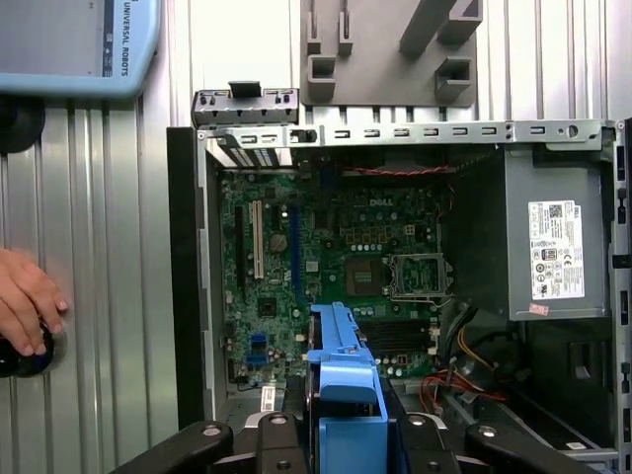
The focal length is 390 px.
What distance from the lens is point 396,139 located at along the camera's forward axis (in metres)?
0.29

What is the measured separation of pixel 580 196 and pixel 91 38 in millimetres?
505

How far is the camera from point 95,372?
458mm

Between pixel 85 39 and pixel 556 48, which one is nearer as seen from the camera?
pixel 85 39

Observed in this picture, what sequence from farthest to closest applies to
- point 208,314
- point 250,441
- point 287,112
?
point 287,112 > point 208,314 > point 250,441

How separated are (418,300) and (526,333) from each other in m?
0.14

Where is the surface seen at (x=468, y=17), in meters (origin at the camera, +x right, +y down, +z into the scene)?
(0.166, -0.246, 0.422)

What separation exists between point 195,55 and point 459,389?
48.3 centimetres

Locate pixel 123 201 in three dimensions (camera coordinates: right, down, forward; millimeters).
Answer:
(-225, -47, 455)

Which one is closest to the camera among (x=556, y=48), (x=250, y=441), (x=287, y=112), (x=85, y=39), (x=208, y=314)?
(x=250, y=441)

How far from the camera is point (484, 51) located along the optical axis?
1.535ft

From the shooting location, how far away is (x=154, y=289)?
0.46m

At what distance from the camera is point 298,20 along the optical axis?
46.0 centimetres

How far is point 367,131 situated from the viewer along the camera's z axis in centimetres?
28.8

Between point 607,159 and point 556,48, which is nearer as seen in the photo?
point 607,159

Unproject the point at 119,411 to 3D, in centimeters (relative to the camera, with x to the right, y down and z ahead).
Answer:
(-23.3, 20.1, 45.9)

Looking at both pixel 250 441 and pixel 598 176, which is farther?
pixel 598 176

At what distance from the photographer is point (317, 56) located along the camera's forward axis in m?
0.41

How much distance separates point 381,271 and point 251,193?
0.17 metres

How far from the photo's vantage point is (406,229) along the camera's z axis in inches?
17.10

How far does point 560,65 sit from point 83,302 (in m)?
0.64

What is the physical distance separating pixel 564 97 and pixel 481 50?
0.12 metres

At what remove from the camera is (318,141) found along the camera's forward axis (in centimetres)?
28.7
